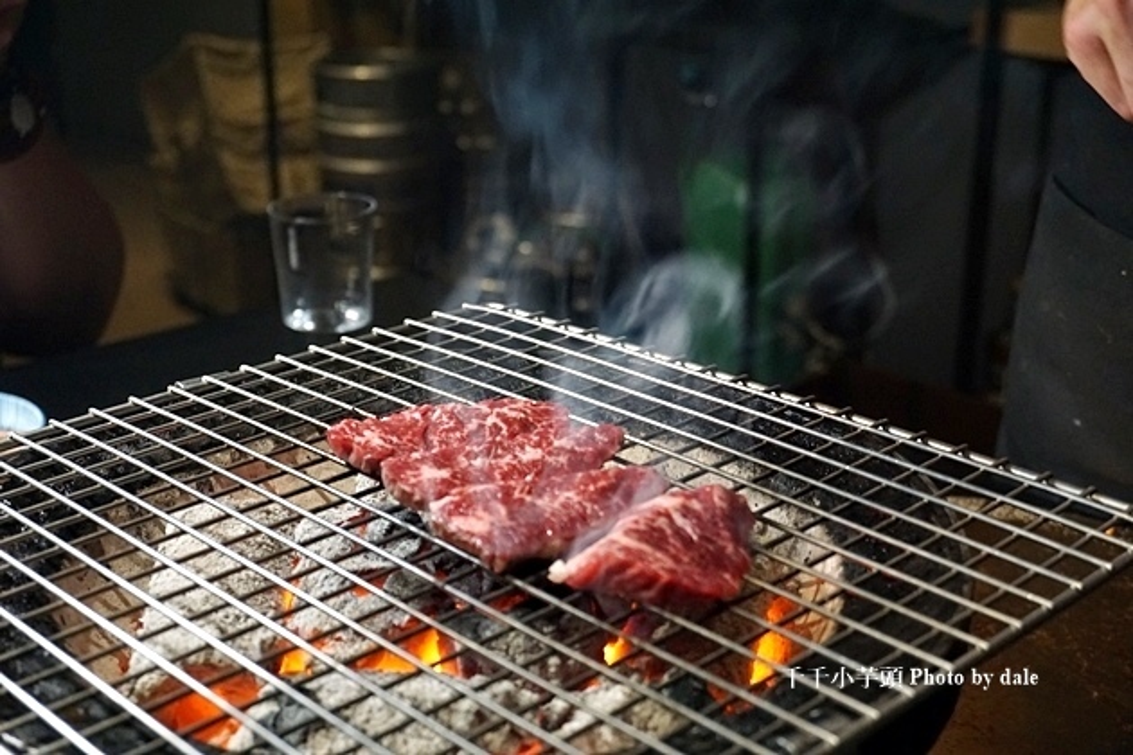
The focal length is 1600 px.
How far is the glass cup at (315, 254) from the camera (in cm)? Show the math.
Edges: (324, 192), (324, 334)
Actual size ≈ 9.9 cm
Size in the image = 334 − 192 = 142 px
Distance from the camera = focal length × actual size / size in the image = 1600 × 9.9 / 142 = 111.5 cm
